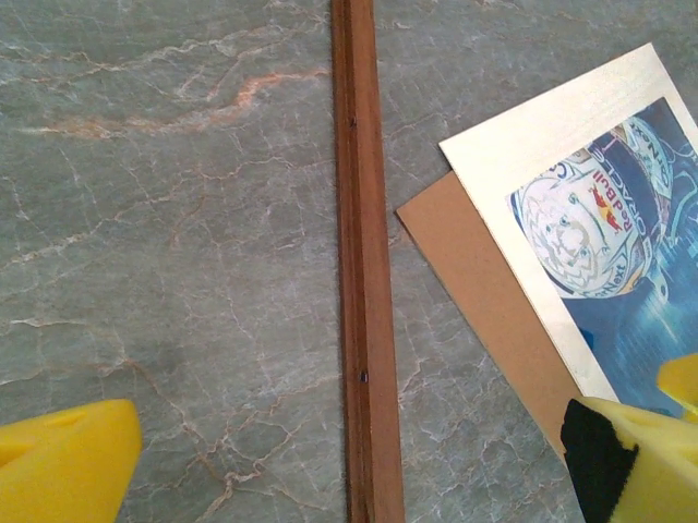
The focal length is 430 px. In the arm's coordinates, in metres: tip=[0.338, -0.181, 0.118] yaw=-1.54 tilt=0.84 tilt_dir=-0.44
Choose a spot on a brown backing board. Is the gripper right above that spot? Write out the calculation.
Brown backing board: at (480, 272)
Spot straight below the gripper: (241, 403)
Error right in the picture ≈ 0.137 m
Error up in the picture ≈ 0.071 m
Picture right, in the arm's axes = (cos(yaw), sin(yaw)) = (cos(-1.54), sin(-1.54)) = (0.031, -1.000)
Picture up, in the arm's axes = (-sin(yaw), cos(yaw)) = (1.000, 0.031)
Move = error right × picture right + error up × picture up = 0.137 × (0.031, -1.000) + 0.071 × (1.000, 0.031) = (0.075, -0.135) m
New position = tip + move = (0.338, -0.181) + (0.075, -0.135) = (0.413, -0.316) m
Length of the move = √(0.075² + (-0.135)²) = 0.154 m
Lined up (within 0.02 m)? 0.154 ≥ 0.02, so no
